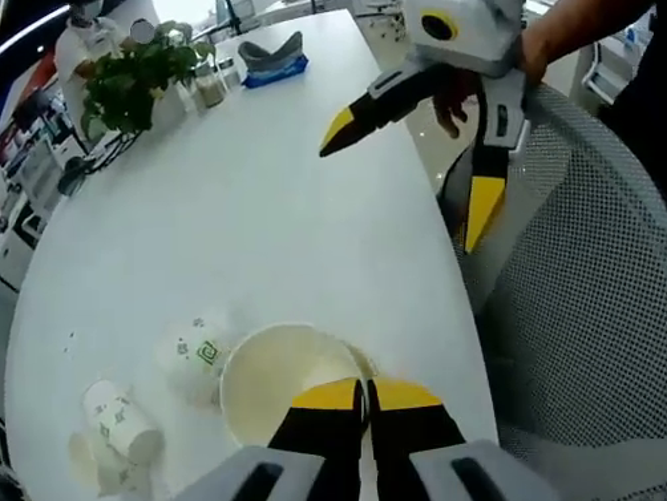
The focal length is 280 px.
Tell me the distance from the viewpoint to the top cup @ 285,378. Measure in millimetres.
126
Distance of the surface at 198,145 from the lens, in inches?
20.0
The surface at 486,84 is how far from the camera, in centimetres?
15.0
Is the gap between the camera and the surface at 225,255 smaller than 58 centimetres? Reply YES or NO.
YES.
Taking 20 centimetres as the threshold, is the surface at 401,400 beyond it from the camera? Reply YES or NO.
NO.
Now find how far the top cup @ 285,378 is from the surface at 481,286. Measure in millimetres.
231
